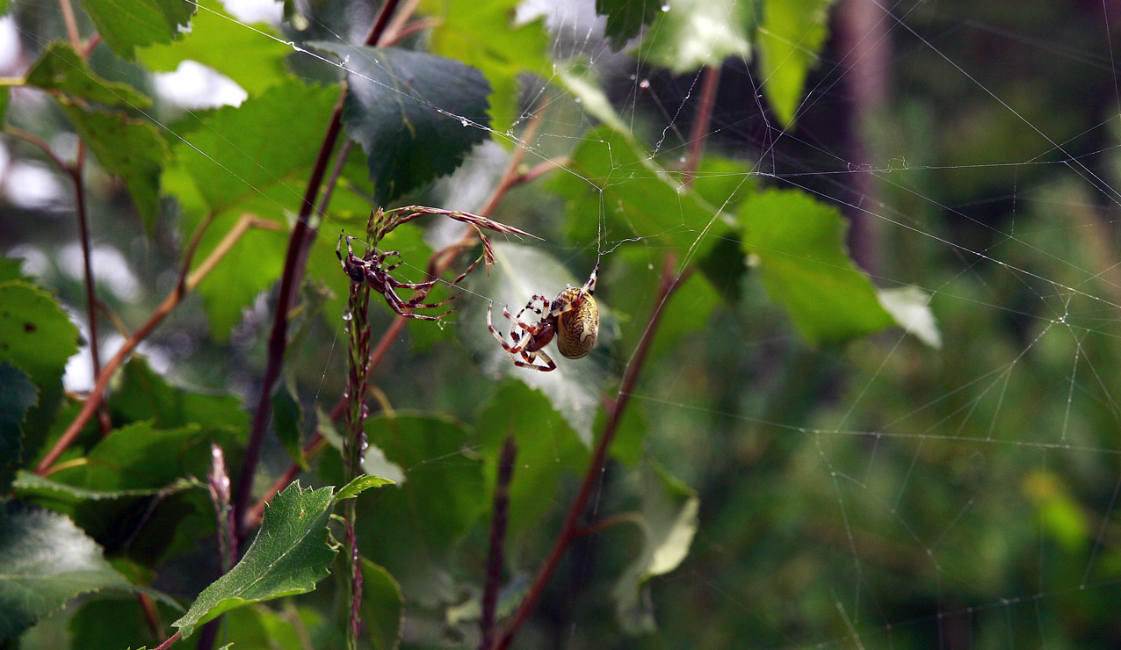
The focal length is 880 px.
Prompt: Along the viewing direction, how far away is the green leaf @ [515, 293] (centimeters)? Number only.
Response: 20.5

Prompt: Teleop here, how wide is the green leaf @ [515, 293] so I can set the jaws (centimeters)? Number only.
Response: 3.4

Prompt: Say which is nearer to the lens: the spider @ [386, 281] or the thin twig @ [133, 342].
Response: spider

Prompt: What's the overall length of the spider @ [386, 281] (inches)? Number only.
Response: 0.8

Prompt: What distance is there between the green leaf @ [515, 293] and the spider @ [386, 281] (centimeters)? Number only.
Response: 5.8

